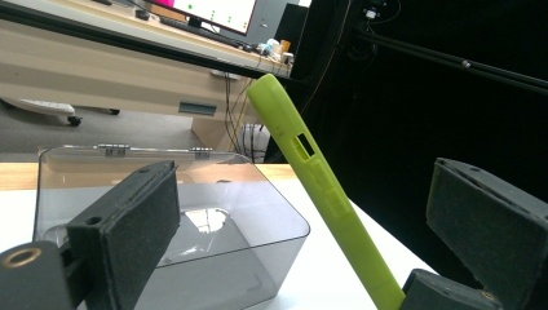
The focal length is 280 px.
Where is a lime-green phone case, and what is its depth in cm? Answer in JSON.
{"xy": [270, 100], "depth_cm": 11.5}
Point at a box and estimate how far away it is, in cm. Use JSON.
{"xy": [225, 264], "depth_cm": 23.5}
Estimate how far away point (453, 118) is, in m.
1.16
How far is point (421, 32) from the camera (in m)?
1.23
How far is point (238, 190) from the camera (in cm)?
41.2
